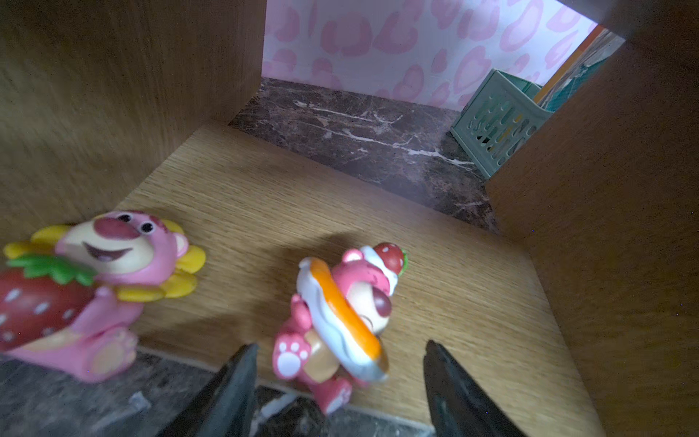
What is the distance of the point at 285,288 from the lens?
0.134 m

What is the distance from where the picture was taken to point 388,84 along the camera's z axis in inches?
15.86

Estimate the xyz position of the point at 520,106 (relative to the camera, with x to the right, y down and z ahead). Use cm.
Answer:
(21.1, -12.2, 28.8)

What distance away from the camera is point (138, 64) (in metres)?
0.114

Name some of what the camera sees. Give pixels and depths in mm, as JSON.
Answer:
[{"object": "shelves", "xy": [264, 197], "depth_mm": 167}]

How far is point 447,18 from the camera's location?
1.177ft

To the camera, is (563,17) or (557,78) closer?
(557,78)

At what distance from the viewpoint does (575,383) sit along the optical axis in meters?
0.159

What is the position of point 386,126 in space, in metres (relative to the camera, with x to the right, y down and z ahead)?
(0.059, -0.113, 0.326)

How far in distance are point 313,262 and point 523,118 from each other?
1.031 ft

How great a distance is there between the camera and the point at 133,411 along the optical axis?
0.103 metres

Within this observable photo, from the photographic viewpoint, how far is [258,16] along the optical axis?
0.232 meters

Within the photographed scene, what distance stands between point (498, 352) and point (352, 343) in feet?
0.407

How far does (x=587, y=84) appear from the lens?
8.44 inches

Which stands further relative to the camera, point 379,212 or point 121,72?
point 379,212

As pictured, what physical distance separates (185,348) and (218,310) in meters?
0.019

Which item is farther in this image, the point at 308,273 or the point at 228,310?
the point at 228,310

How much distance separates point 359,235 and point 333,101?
21.4cm
